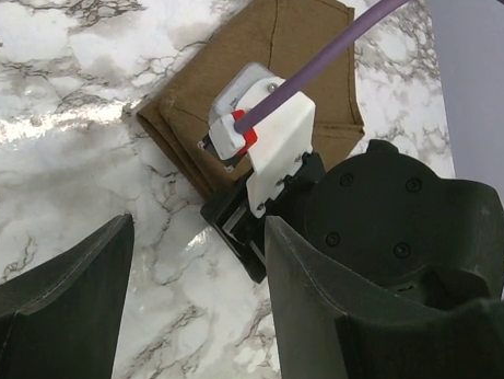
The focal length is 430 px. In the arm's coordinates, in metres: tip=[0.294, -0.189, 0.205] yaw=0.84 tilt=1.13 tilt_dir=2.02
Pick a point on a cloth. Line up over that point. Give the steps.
Cloth: at (286, 24)
Where the gripper would land: (35, 223)
Gap right in the picture ≈ 0.245 m
Gap up in the picture ≈ 0.213 m
Picture right, in the arm's axes = (cos(yaw), sin(yaw)) = (cos(0.84), sin(0.84)) = (0.667, 0.745)
Picture up, in the arm's axes = (-sin(yaw), cos(yaw)) = (-0.745, 0.667)
Move = gap right × picture right + gap up × picture up = 0.245 × (0.667, 0.745) + 0.213 × (-0.745, 0.667) = (0.005, 0.325) m
Goal = tip + move = (0.294, -0.189) + (0.005, 0.325) = (0.299, 0.136) m
Length of the move = √(0.005² + 0.325²) = 0.325 m
Lined up to begin with (within 0.02 m)? 0.325 ≥ 0.02, so no
